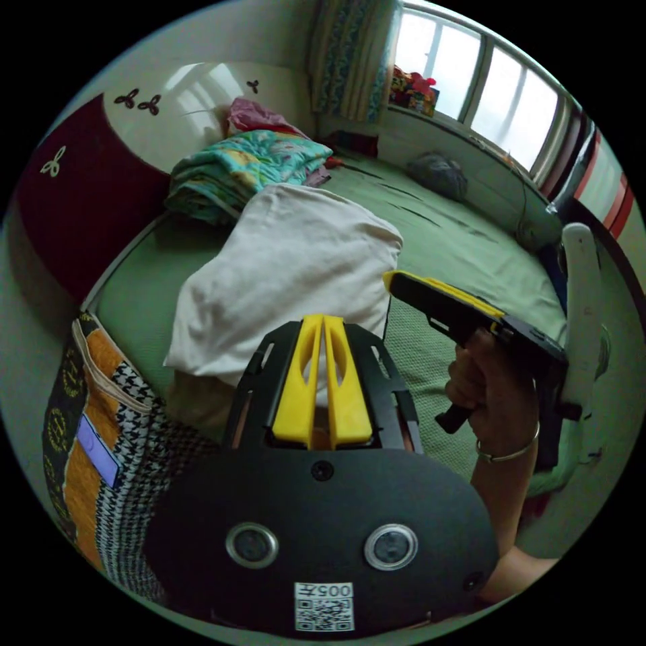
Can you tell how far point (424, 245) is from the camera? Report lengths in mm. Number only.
663

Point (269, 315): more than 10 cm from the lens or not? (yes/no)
yes

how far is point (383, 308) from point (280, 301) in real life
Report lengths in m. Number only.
0.177

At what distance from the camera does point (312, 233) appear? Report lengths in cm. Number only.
28.3

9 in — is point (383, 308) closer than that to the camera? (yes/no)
no

